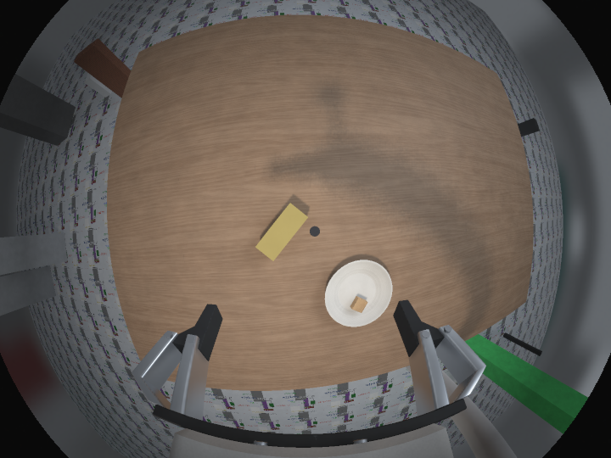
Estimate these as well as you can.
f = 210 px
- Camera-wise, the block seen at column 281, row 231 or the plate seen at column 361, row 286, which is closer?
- The block.
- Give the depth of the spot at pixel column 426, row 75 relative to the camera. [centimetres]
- 44.7 centimetres.
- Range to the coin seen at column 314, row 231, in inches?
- 17.0 inches.
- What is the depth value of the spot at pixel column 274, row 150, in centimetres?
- 42.2 centimetres.
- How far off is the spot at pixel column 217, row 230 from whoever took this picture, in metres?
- 0.418 metres.
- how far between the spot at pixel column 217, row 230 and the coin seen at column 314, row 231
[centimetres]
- 21.0 centimetres.
